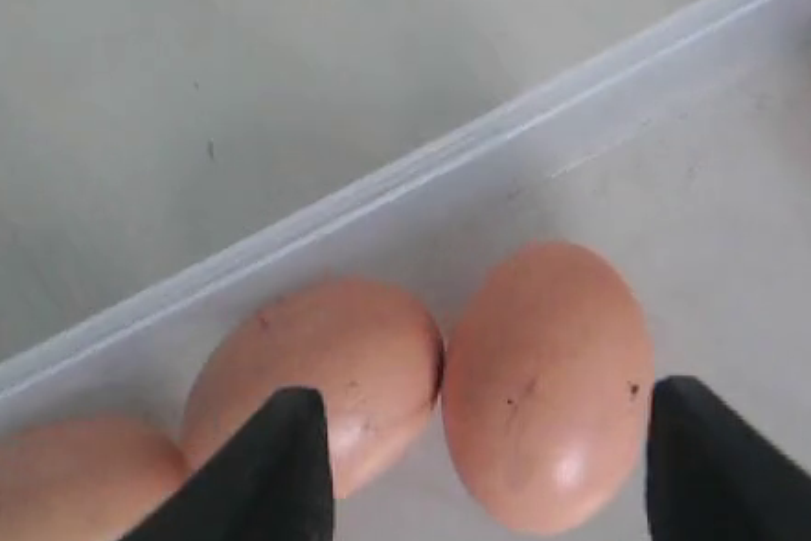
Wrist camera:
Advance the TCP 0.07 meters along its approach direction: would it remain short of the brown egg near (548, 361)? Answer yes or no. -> No.
